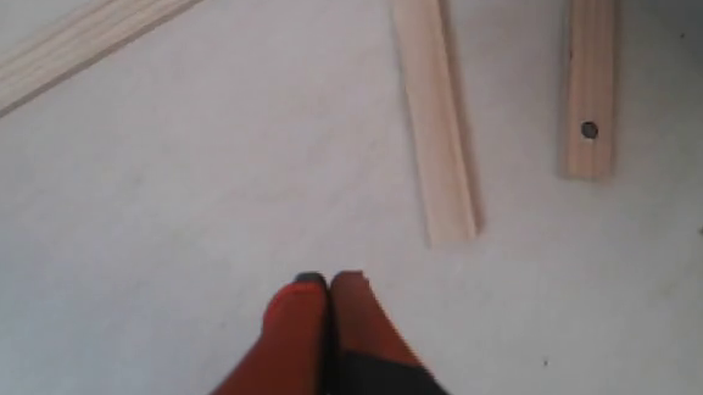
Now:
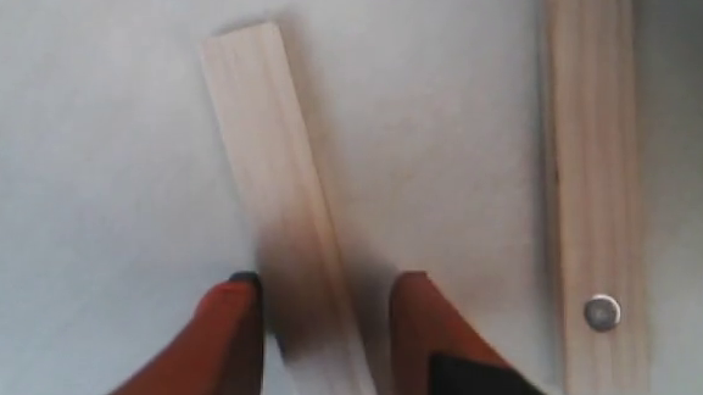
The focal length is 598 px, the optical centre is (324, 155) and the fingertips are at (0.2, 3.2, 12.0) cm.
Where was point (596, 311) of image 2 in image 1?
[587, 128]
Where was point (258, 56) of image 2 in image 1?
out of view
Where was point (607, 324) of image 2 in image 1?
[592, 135]
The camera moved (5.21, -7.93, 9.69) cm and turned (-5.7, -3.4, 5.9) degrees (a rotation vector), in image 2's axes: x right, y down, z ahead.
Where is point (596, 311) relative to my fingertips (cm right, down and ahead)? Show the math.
Same point in image 1: (587, 128)
Lens distortion: small
Without the rotation = (587, 128) rotated by (5.7, 3.4, -5.9) degrees = (626, 36)
Parallax in y = 36 - 311 = -275 px
Pixels from centre = 36 - 155 = -119 px
Depth = (focal length × move down - pixels from centre × move ahead) / parallax = (598 × (-7.93) - (-119) × 9.69) / (-275) = (-4742.14 - (-1153.11)) / (-275) = -3589.03 / (-275) = 13.1 cm
Right of the camera = (x - centre x) × depth / focal length = (596 - 324) × 13.1 / 598 = 6.0 cm
Down from the camera = (y - centre y) × depth / focal length = (311 - 155) × 13.1 / 598 = 3.4 cm
Offset = (right, down, depth) - fingertips = (6.0, 3.4, 13.1) - (0.2, 3.2, 12.0) = (5.8, 0.2, 1.1) cm
Between the fingers? no
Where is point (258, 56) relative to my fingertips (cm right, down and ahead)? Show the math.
Same point in image 1: out of view, so can't triangulate
Estimated depth ≈ 12.2 cm
Right of the camera = (x - centre x) × depth / focal length = (258 - 324) × 12.2 / 598 = -1.3 cm
Down from the camera = (y - centre y) × depth / focal length = (56 - 155) × 12.2 / 598 = -2.0 cm
Offset = (right, down, depth) - fingertips = (-1.3, -2.0, 12.2) - (0.2, 3.2, 12.0) = (-1.5, -5.2, 0.2) cm
Between the fingers? no
